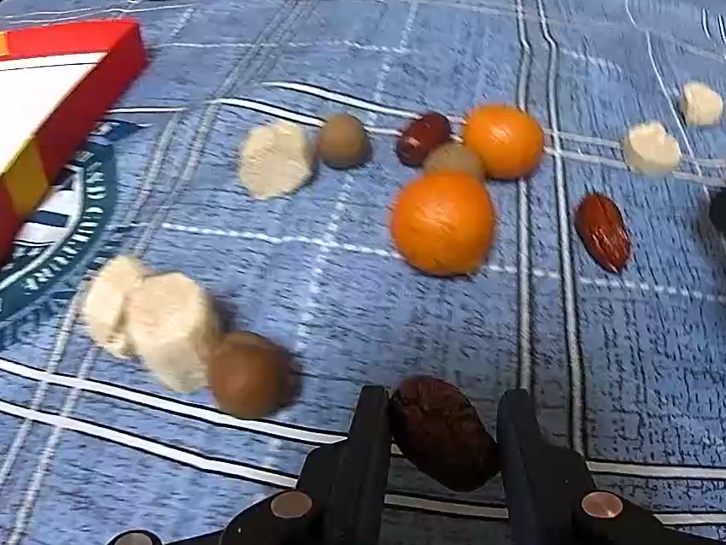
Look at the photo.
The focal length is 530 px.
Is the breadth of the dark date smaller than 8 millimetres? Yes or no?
no
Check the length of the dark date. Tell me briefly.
It comes to about 30 millimetres.
